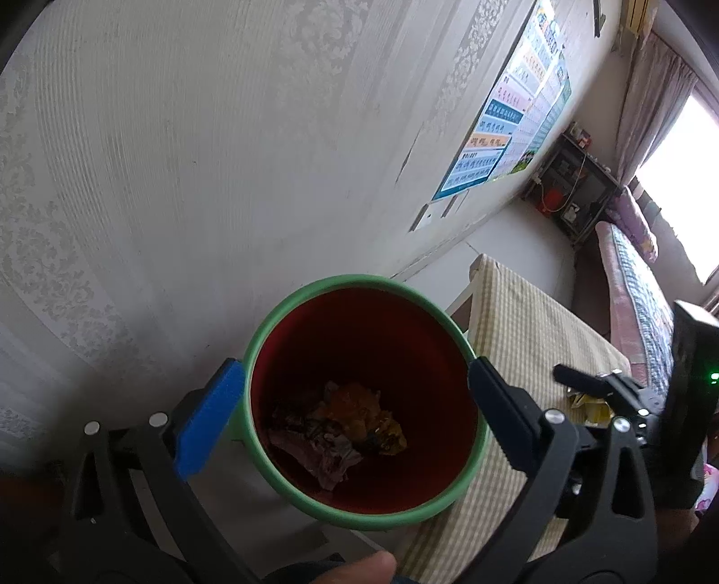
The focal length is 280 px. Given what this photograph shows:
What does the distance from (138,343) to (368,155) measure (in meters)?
0.38

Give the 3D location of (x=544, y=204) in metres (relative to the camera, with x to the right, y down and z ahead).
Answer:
(1.625, -0.680, 1.937)

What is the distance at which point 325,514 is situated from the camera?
0.14 m

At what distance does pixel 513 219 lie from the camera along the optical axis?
166.9 cm

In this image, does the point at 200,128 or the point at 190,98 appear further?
the point at 200,128

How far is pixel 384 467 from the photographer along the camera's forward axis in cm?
32.3

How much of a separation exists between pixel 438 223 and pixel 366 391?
569mm

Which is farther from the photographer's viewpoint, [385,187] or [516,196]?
[516,196]

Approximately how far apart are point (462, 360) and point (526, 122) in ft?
2.86

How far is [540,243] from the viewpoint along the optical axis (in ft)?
5.30

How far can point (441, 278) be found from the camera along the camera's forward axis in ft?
3.52

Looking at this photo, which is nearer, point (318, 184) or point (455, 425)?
point (455, 425)

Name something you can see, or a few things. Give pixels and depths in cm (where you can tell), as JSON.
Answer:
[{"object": "yellow checked cloth", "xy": [530, 324], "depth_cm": 38.2}, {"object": "bed", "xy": [638, 287]}, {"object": "shelf", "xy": [571, 197], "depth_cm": 181.4}, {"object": "poster", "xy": [508, 126], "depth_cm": 60.4}]

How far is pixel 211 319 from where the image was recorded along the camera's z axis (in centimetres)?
34.7

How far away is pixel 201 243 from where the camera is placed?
246mm

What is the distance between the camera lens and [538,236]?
1669 mm

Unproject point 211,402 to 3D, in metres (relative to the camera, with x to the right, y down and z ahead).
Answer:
(-0.051, 0.042, 0.080)

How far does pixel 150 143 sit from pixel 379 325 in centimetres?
30.5
